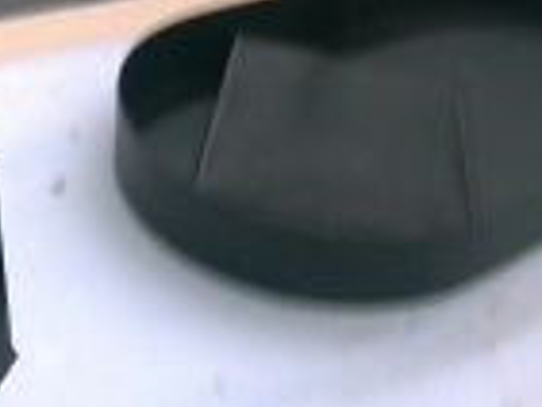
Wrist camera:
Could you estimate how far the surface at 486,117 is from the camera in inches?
14.4
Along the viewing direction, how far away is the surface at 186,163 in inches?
12.0
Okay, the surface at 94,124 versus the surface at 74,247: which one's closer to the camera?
surface at 74,247
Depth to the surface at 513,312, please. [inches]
10.4
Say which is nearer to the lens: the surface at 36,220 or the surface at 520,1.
surface at 36,220
